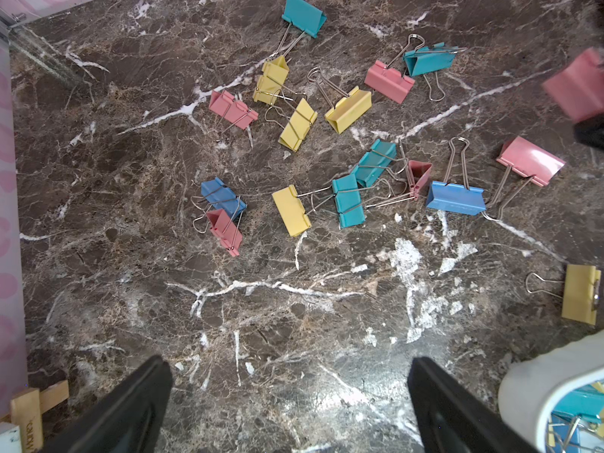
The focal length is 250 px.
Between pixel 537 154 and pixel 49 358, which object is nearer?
pixel 537 154

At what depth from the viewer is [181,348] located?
0.287m

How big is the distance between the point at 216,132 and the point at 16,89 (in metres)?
0.314

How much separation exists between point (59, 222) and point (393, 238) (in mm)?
420

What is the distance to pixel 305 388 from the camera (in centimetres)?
27.5

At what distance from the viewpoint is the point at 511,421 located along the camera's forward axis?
0.237 meters

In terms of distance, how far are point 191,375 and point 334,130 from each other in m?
0.313

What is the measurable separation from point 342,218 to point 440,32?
243mm

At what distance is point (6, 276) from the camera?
316mm

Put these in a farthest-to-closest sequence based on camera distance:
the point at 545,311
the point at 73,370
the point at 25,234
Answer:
1. the point at 25,234
2. the point at 73,370
3. the point at 545,311

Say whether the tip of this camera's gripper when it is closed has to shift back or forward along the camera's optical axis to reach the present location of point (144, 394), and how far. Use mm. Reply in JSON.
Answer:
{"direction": "back", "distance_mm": 23}

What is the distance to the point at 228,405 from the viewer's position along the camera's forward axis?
27.7cm

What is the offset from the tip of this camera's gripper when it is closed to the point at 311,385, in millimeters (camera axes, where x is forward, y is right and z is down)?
(180, 14, 111)

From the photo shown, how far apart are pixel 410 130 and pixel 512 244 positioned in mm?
157

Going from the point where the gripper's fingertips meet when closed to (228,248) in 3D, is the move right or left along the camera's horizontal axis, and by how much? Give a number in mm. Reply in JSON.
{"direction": "left", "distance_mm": 75}

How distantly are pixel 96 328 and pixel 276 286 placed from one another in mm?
226

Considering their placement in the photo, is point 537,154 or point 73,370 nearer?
point 537,154

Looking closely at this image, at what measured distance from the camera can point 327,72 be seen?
0.316 meters

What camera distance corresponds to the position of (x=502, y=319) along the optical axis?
27.2 centimetres

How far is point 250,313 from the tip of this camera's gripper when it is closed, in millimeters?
204

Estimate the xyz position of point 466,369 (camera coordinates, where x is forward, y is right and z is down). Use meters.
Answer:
(0.268, 0.166, 0.136)

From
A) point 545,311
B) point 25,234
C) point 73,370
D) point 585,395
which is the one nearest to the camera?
point 585,395

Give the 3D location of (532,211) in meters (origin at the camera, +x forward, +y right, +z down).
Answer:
(0.282, 0.243, -0.014)

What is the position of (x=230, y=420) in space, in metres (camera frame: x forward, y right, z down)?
(0.275, -0.079, 0.200)

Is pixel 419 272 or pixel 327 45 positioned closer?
pixel 419 272

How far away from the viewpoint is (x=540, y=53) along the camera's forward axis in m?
0.301

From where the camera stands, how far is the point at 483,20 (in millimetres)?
310
